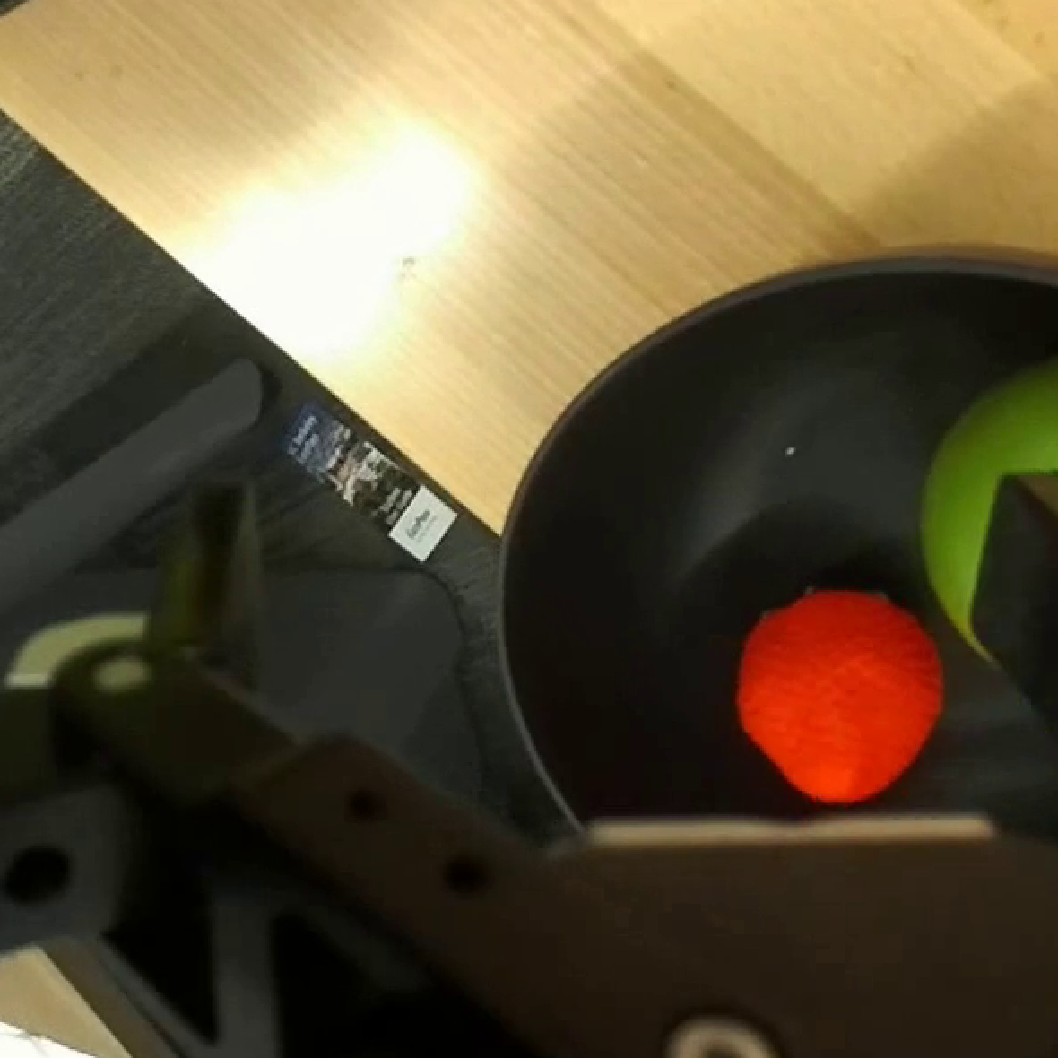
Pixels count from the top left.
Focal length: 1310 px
For the red fruit at (840,657), the width is 1.7 inches.
